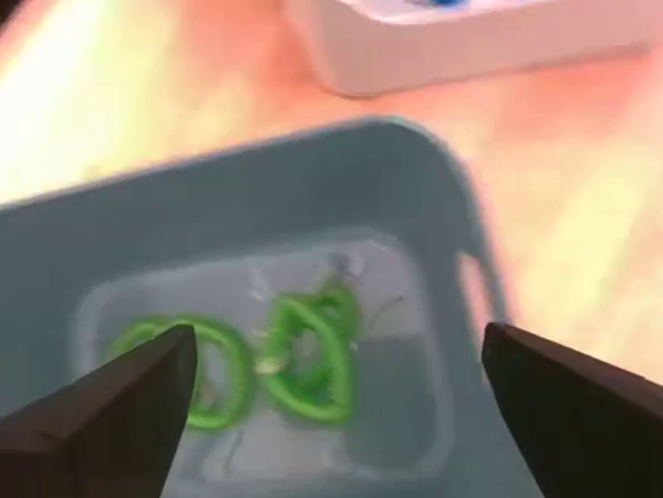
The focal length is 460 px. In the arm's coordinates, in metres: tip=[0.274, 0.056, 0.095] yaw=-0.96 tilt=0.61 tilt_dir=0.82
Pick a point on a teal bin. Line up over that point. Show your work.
Teal bin: pixel (6, 269)
Going straight down, the gripper lands at: (350, 355)
Gap right in the picture ~ -0.146 m
Gap up in the picture ~ 0.036 m
Picture right, in the arm's axes = (cos(yaw), sin(yaw)) = (cos(-0.96), sin(-0.96)) = (0.574, -0.819)
Picture up, in the arm's axes = (-sin(yaw), cos(yaw)) = (0.819, 0.574)
Move = gap right * picture right + gap up * picture up = -0.146 * (0.574, -0.819) + 0.036 * (0.819, 0.574) = (-0.054, 0.140) m
Target = tip + move = (0.274, 0.056) + (-0.054, 0.140) = (0.220, 0.196) m
Distance to move = sqrt((-0.054)**2 + 0.140**2) = 0.150 m
Lined up before moving (within 0.02 m)? 0.150 >= 0.02, so no
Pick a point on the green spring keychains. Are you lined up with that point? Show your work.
Green spring keychains: pixel (311, 364)
Going straight down, the gripper lands at: (350, 355)
Gap right in the picture ~ -0.019 m
Gap up in the picture ~ -0.004 m
Picture right, in the arm's axes = (cos(yaw), sin(yaw)) = (cos(-0.96), sin(-0.96)) = (0.574, -0.819)
Picture up, in the arm's axes = (-sin(yaw), cos(yaw)) = (0.819, 0.574)
Move = gap right * picture right + gap up * picture up = -0.019 * (0.574, -0.819) + (-0.004) * (0.819, 0.574) = (-0.014, 0.013) m
Target = tip + move = (0.274, 0.056) + (-0.014, 0.013) = (0.260, 0.069) m
Distance to move = sqrt((-0.014)**2 + 0.013**2) = 0.019 m
Lined up (within 0.02 m)? 0.019 < 0.02, so yes
